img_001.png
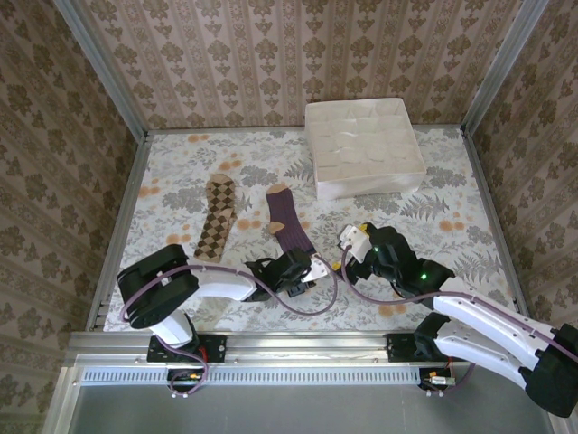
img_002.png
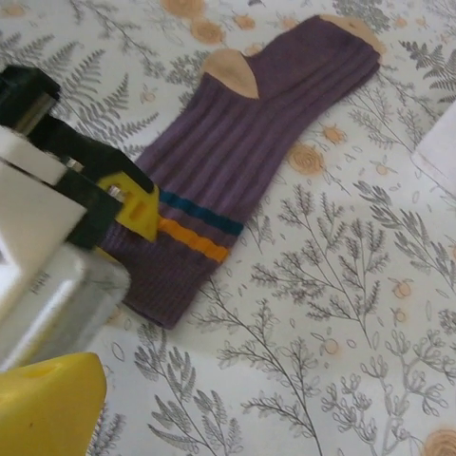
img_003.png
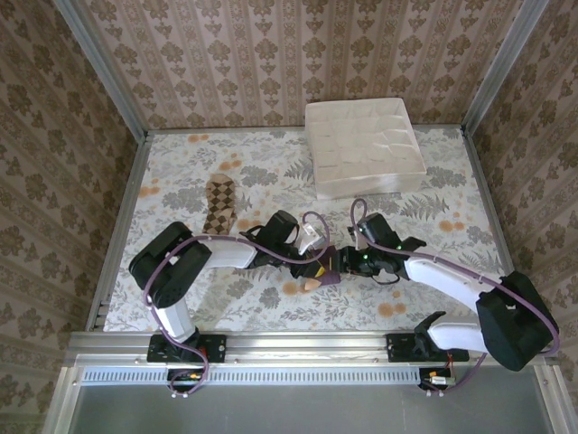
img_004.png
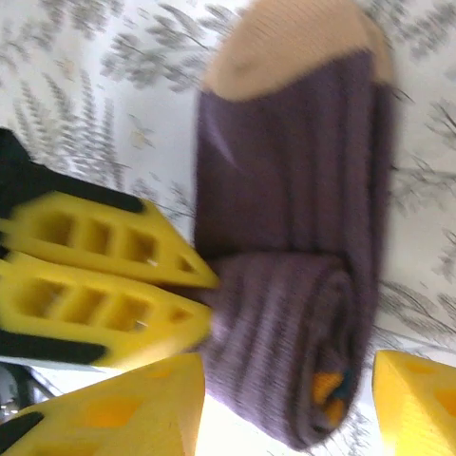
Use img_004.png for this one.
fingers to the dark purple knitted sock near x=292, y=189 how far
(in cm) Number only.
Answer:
6.1
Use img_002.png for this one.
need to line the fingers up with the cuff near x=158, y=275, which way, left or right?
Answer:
left
